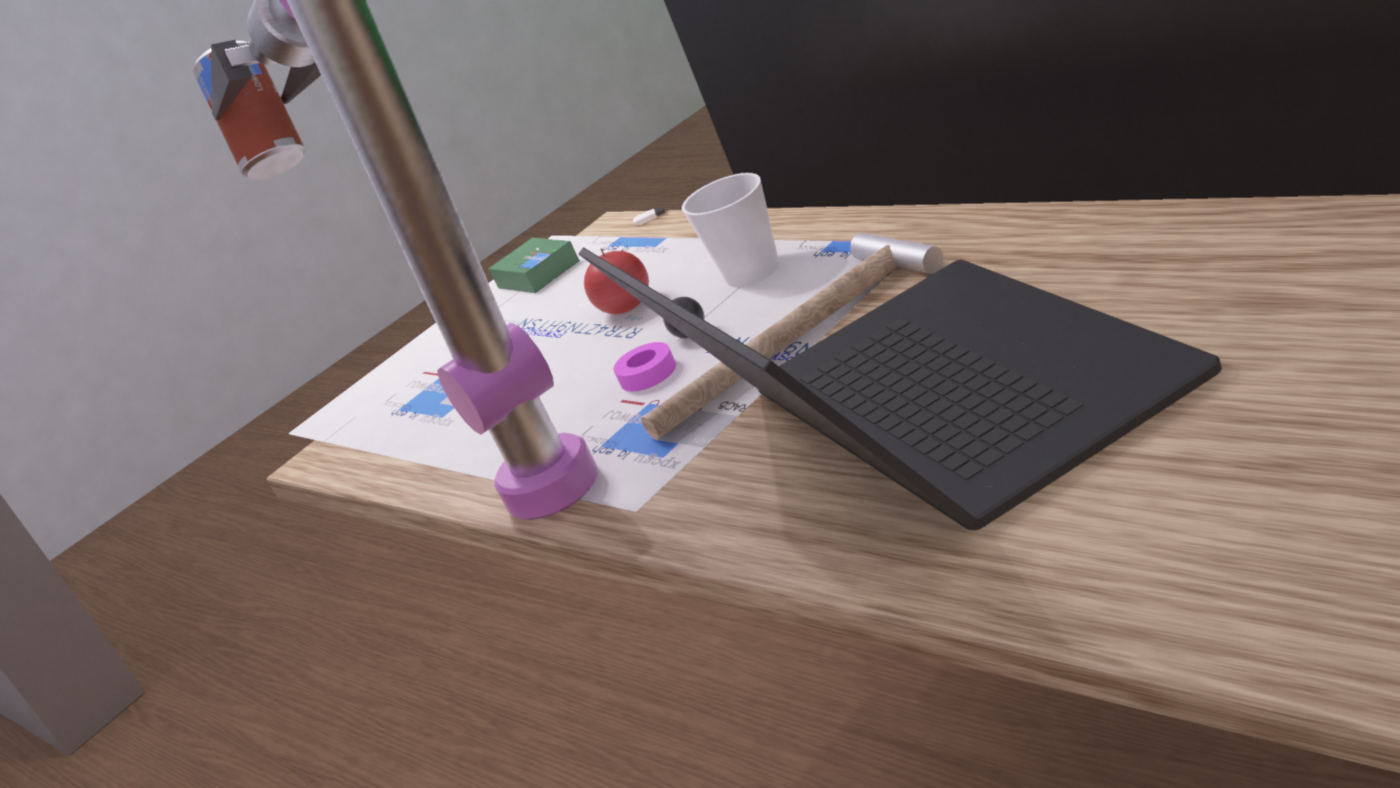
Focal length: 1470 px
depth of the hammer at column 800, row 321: 1.39 meters.
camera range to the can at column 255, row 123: 1.41 meters.
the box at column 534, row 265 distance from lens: 1.76 meters.
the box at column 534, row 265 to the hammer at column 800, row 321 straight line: 0.48 meters.
